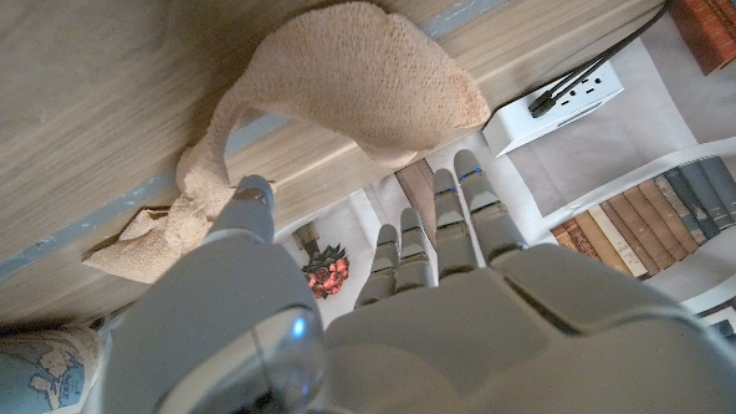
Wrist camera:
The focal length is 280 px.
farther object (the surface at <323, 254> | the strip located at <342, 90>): the surface at <323, 254>
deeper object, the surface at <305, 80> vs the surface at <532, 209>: the surface at <532, 209>
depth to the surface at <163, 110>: 133 millimetres
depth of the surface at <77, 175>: 147 millimetres
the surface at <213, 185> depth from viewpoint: 132 millimetres
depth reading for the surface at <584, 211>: 390 millimetres
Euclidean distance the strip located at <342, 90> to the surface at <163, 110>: 88 millimetres
